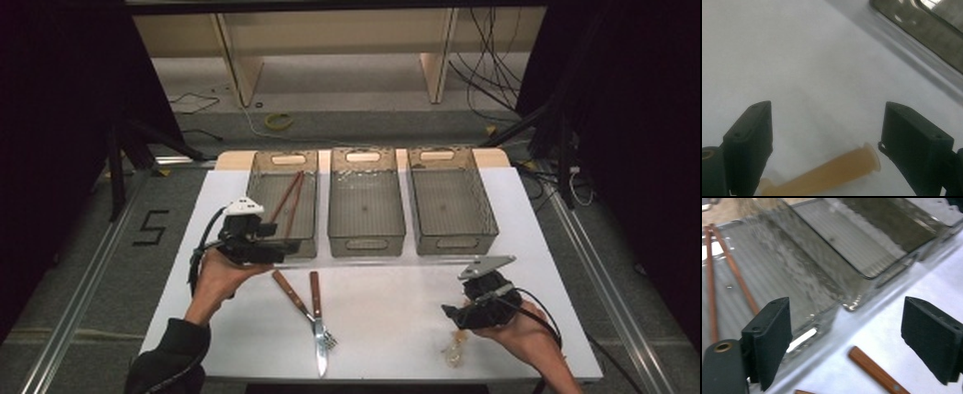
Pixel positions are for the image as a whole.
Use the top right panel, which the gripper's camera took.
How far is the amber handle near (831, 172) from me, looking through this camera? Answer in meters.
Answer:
About 0.143 m from the camera.
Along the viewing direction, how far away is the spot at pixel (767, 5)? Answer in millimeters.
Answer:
Somewhere near 179 mm.
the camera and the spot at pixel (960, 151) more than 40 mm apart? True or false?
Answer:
true
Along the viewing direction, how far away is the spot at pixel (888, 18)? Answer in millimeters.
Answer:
Around 191 mm.
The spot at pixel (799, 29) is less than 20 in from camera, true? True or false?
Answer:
true
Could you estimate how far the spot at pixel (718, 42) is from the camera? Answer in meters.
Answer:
It's roughly 0.160 m from the lens.
